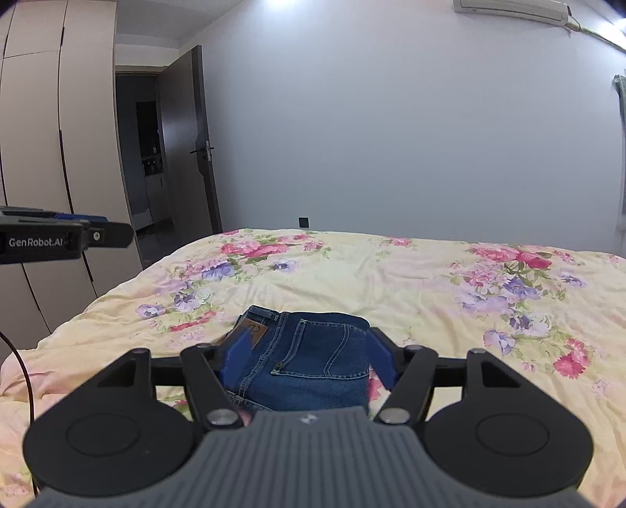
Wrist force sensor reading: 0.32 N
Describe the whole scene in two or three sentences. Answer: A black and grey gripper with blue-tipped fingers reaches over a bed covered in a pale yellow sheet with pink and purple flowers, where a pair of dark blue jeans lies. Behind the bed is a plain pale wall with part of an air conditioner at the top. On the left are tall light-coloured cabinets and a dark door leading to another space.
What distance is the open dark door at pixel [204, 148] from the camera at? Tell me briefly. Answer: It's roughly 2.15 m from the lens.
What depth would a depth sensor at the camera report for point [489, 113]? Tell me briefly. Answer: I'd say 1.43 m.
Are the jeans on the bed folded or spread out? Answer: The jeans are folded.
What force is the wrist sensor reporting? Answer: The wrist sensor is reporting 0.32 N.
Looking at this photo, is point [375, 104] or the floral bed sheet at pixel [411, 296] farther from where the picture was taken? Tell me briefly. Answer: Point [375, 104] is the farther one.
